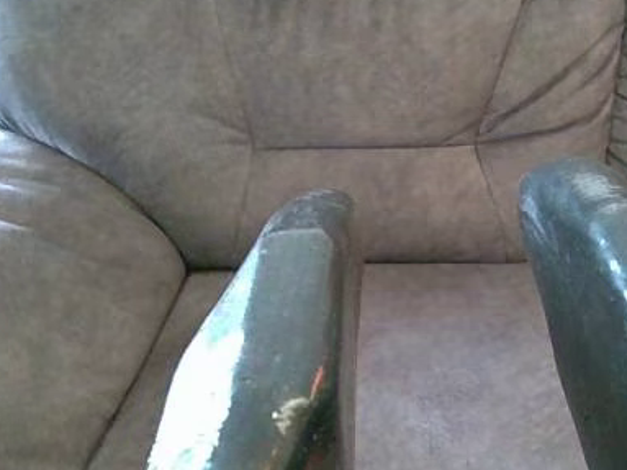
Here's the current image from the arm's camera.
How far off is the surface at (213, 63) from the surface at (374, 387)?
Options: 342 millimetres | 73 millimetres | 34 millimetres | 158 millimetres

342 millimetres

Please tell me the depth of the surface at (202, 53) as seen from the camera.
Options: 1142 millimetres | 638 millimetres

638 millimetres

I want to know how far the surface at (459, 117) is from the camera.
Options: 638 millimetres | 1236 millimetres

638 millimetres

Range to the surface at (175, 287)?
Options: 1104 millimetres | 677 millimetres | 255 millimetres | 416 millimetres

677 millimetres

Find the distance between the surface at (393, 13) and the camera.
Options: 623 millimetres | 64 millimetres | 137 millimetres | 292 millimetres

623 millimetres

